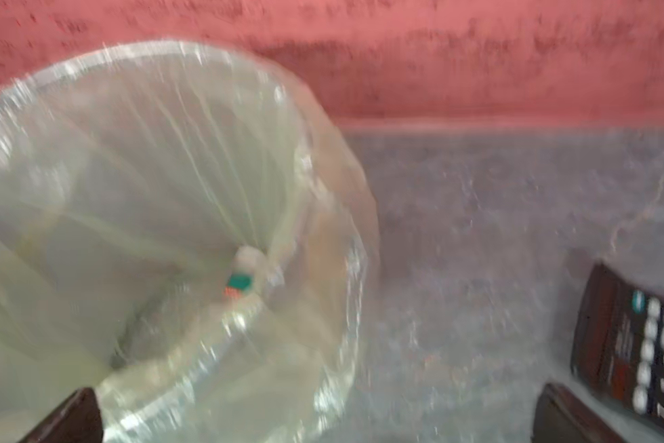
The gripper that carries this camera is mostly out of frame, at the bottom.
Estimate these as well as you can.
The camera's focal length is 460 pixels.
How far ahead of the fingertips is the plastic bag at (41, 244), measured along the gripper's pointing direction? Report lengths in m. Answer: Roughly 0.241m ahead of the tips.
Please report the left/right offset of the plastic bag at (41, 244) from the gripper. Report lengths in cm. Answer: About 22.4cm left.
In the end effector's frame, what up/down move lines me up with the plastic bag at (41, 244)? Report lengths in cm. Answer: It's 14.0cm down.
